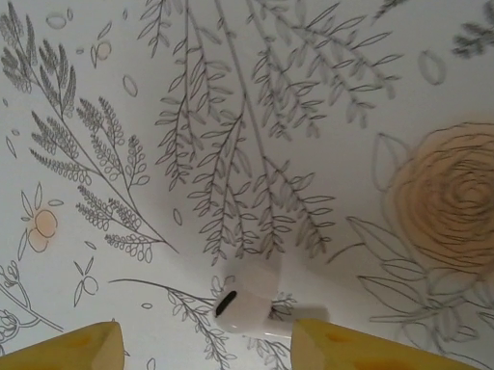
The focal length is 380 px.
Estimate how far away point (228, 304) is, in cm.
10.7
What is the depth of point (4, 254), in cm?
15.2
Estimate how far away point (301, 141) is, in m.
0.111
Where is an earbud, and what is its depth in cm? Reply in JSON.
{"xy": [241, 310], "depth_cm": 10.7}
